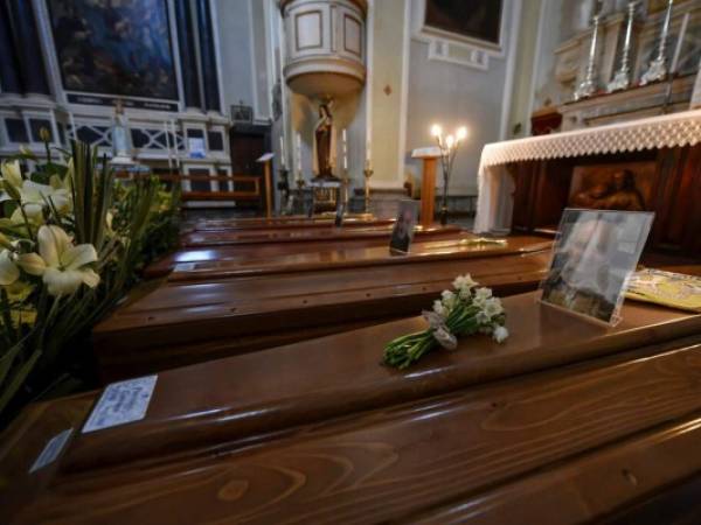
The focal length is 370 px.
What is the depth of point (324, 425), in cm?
64.4
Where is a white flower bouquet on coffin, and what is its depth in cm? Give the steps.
Pixel: (451, 323)
Edge pixels: (384, 359), (497, 298)
Size in the image = sqrt((497 - 384)^2 + (359 - 298)^2) = 128 px
Real size ≈ 25.8 cm
Distance = focal length * real size / size in the image = 370 * 25.8 / 128 = 74.6 cm
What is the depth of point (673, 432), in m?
0.643
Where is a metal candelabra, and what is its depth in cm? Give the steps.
Pixel: (590, 65)
Edge pixels: (584, 97), (598, 14)
Size in the image = sqrt((598 - 584)^2 + (97 - 14)^2) = 84 px
Real size ≈ 66.2 cm
Distance = focal length * real size / size in the image = 370 * 66.2 / 84 = 291.6 cm
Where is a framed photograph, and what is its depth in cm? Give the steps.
Pixel: (595, 260)
Edge pixels: (568, 309), (622, 211)
Size in the image = sqrt((622 - 568)^2 + (309 - 211)^2) = 112 px
Real size ≈ 24.7 cm
Distance = focal length * real size / size in the image = 370 * 24.7 / 112 = 81.6 cm
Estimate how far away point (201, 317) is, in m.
0.876
